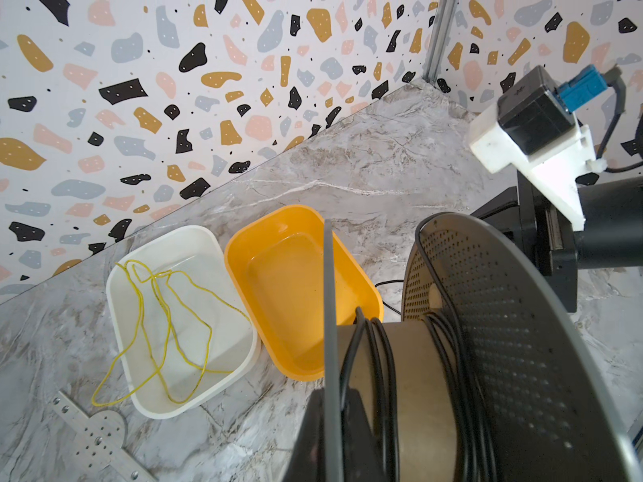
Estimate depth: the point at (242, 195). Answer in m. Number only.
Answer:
0.564
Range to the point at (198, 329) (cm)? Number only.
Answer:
43.2
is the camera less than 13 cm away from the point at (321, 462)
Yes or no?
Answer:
yes
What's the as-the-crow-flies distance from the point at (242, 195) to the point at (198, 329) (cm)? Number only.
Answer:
25.4
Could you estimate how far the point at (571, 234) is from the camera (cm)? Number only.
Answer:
16.7
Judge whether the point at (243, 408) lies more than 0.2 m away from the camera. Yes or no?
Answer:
yes
